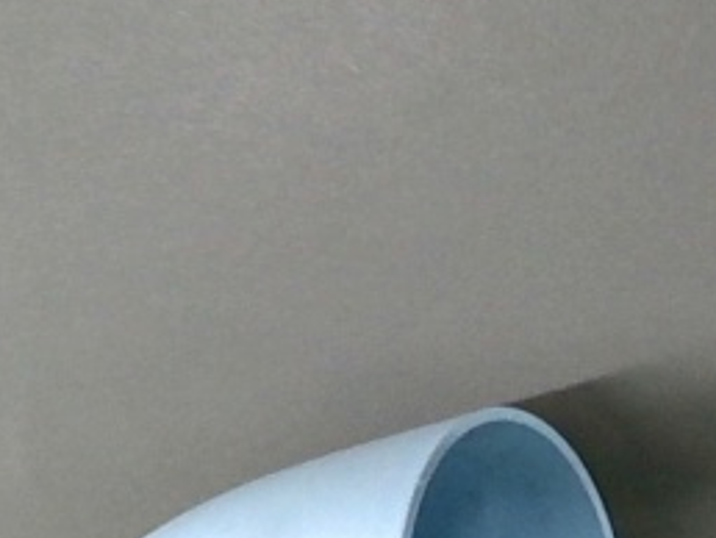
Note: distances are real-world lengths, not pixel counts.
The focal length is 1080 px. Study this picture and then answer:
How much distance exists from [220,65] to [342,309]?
0.217 ft

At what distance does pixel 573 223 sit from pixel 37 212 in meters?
0.154

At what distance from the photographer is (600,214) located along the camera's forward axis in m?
0.228

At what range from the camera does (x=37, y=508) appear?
1.114 feet

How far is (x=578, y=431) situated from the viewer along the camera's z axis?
244 mm

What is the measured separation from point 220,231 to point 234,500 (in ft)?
0.230

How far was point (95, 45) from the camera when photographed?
0.286m

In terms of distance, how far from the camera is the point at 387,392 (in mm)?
267

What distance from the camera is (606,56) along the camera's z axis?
0.218 m

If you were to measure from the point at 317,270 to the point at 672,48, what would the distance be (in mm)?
103

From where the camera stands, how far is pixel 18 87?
30.2 centimetres

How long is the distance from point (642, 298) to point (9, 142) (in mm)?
179

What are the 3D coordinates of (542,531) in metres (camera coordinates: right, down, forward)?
(0.043, 0.060, 0.247)

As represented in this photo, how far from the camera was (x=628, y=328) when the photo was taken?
231mm

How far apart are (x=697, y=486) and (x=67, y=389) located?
17.9cm

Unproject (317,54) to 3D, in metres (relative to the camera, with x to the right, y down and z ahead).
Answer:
(-0.009, -0.050, 0.253)

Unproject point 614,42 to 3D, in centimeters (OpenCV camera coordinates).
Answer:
(5.3, -4.7, 21.7)

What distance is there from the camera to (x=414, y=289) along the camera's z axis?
25.6 centimetres
